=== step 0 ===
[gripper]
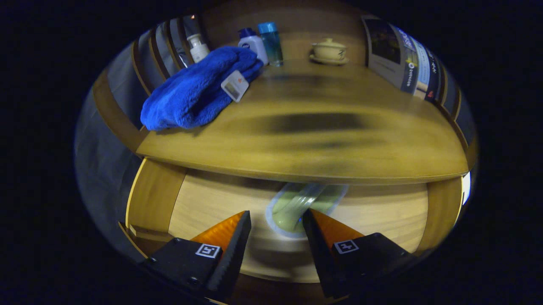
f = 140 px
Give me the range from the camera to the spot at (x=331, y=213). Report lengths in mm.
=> 165
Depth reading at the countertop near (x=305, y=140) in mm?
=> 97
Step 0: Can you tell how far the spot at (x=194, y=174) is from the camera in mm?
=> 243
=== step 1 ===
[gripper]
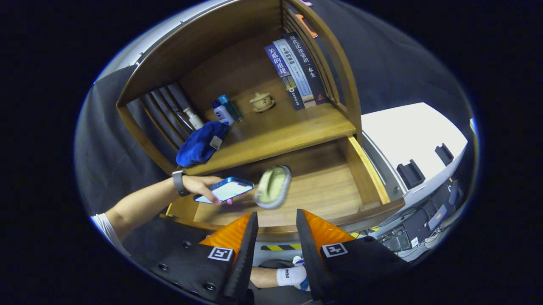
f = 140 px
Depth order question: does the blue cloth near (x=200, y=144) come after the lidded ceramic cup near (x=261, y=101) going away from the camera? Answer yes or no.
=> no
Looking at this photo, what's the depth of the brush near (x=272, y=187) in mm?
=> 342
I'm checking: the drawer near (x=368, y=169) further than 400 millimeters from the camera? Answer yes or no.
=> no
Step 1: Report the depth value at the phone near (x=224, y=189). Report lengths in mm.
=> 251
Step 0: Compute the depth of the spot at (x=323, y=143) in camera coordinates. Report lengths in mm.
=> 93
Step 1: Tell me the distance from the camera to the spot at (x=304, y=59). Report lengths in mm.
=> 257
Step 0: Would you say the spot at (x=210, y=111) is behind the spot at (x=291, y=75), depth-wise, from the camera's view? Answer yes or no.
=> no
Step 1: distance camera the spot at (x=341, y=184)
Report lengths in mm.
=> 285
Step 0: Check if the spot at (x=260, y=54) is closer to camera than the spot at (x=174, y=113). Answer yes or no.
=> no
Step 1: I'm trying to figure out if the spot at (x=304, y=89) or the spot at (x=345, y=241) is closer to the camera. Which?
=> spot at (x=345, y=241)
